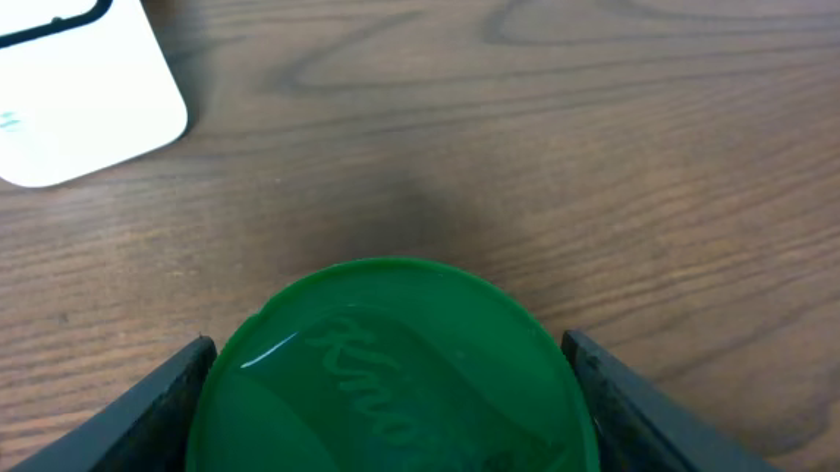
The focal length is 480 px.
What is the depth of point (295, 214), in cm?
22.9
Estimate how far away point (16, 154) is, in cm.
21.1
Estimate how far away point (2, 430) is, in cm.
17.9
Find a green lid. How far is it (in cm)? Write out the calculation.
Pixel: (392, 371)
Edge pixels: (214, 364), (566, 364)
Size in pixels = 566 − 214 = 352 px
Real size ≈ 5.9 cm
Depth = focal length × real size / size in pixels = 480 × 5.9 / 352 = 8.0 cm
